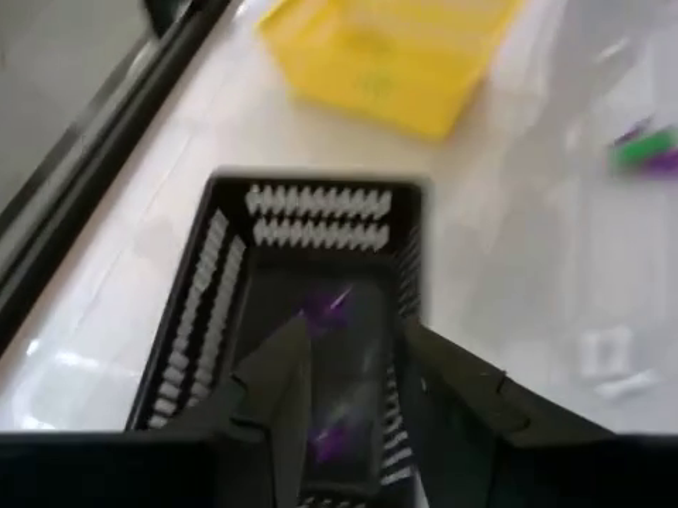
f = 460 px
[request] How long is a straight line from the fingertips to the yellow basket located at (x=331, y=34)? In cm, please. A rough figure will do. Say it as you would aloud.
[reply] Thirty-two centimetres
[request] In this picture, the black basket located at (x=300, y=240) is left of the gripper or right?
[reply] Left
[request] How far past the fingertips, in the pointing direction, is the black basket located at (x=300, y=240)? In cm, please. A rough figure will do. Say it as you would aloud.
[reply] Fifteen centimetres
